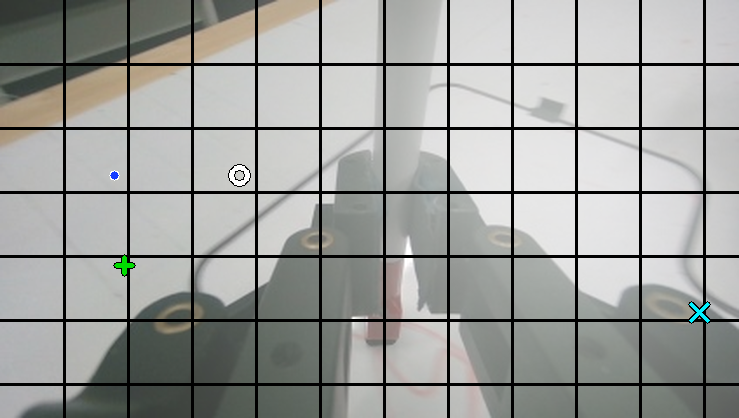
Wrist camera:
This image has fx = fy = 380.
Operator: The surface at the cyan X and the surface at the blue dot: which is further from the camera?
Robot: The surface at the blue dot
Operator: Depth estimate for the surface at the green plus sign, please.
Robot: 0.163 meters
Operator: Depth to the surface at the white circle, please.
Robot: 0.202 meters
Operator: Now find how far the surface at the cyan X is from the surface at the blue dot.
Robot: 0.242 meters
